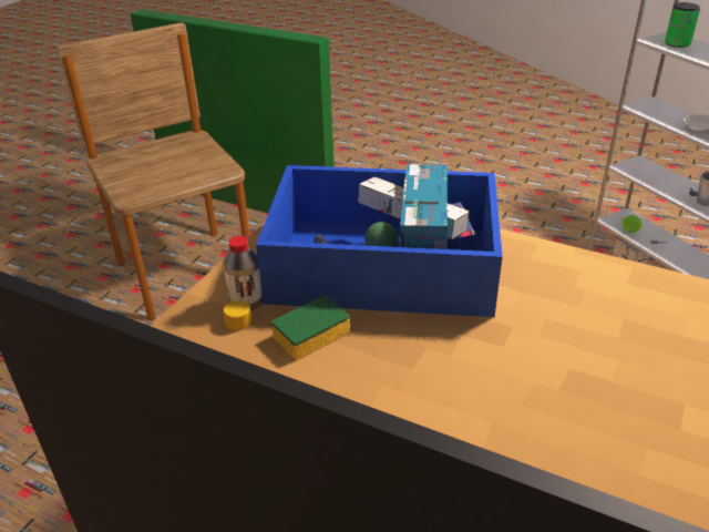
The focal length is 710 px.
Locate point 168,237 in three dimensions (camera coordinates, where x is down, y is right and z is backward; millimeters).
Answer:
(-115, -753, -2885)

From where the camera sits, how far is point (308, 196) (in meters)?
1.340

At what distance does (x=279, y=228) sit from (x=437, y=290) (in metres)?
0.297

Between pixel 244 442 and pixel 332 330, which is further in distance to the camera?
pixel 332 330

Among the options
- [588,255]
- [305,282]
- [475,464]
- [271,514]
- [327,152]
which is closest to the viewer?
[475,464]

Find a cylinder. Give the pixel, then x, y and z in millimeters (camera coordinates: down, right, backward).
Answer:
(237,315), at (77, -184, -1116)

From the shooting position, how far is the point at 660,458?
0.914 metres

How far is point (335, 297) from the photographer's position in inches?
45.53

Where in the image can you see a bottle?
(243,273)

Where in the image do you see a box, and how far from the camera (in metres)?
[424, 207], 1.130 metres

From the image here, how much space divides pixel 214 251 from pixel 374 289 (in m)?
1.767

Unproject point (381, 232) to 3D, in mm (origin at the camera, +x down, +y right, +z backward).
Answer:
(-56, 45, -1171)

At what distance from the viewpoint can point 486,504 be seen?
2.018 ft

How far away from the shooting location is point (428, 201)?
45.17 inches

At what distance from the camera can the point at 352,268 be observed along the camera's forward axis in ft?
3.667

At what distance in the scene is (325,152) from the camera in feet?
8.861

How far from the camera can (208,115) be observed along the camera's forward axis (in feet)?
9.408

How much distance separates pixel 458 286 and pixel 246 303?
338 mm

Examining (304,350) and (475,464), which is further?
(304,350)

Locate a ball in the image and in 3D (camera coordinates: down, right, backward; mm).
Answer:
(381, 235), at (-50, 45, -1169)

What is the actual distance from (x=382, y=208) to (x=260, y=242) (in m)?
0.238
